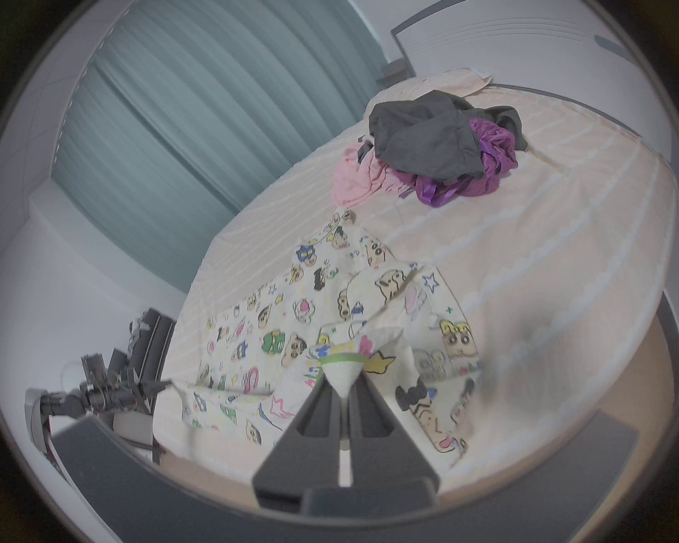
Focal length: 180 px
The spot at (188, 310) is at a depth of 76.3 cm.
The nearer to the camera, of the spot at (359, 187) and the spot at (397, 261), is the spot at (397, 261).
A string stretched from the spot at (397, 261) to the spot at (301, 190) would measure 60.3 cm.
